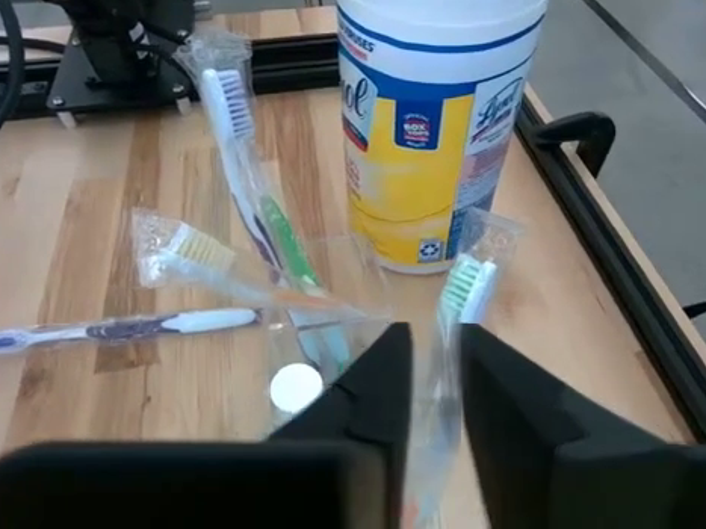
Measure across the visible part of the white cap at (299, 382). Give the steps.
Real size ≈ 2.2 cm
Opposite edges: (272, 404), (315, 370)
Size in the image = sqrt((315 - 272)^2 + (404 - 370)^2) = 55 px
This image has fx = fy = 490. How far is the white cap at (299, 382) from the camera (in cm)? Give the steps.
Distance = focal length * real size / size in the image = 490 * 2.2 / 55 = 19.6 cm
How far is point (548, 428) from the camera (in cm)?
6.2
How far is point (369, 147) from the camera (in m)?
0.286
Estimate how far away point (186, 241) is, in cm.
16.3
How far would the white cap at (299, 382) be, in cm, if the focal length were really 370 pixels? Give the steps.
Distance = focal length * real size / size in the image = 370 * 2.2 / 55 = 14.8 cm
